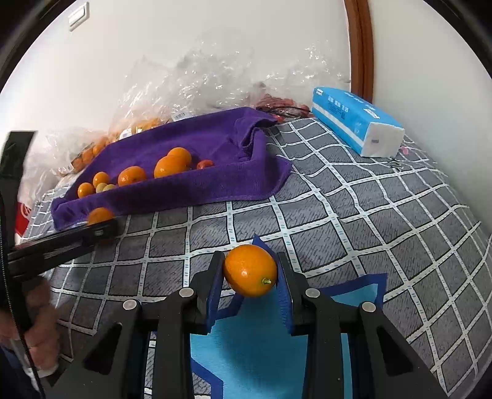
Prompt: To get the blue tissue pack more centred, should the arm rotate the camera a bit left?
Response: No

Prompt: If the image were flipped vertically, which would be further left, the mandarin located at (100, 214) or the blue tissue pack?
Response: The mandarin

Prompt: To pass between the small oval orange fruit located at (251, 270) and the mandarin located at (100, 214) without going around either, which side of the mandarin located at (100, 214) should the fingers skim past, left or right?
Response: Right

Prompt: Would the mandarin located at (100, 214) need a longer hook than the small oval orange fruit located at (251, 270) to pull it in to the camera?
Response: Yes

